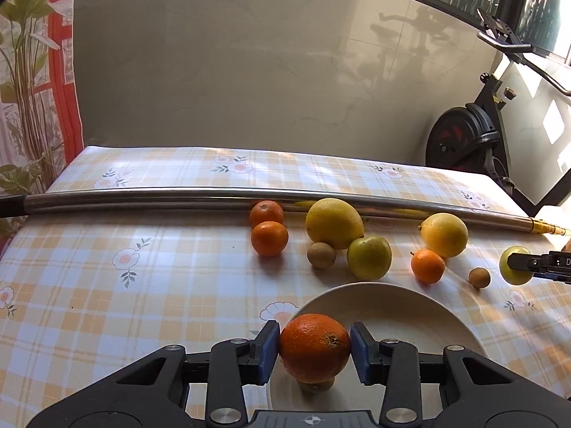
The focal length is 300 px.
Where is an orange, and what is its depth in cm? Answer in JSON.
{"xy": [269, 237], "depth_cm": 29.3}
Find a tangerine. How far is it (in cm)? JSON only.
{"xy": [266, 210], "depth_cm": 32.0}
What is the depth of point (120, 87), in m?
1.047
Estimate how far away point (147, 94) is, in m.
1.117
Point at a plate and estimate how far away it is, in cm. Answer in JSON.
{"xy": [393, 311], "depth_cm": 27.5}
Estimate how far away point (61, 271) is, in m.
0.236
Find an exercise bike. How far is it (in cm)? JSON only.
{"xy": [468, 140], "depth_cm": 113.3}
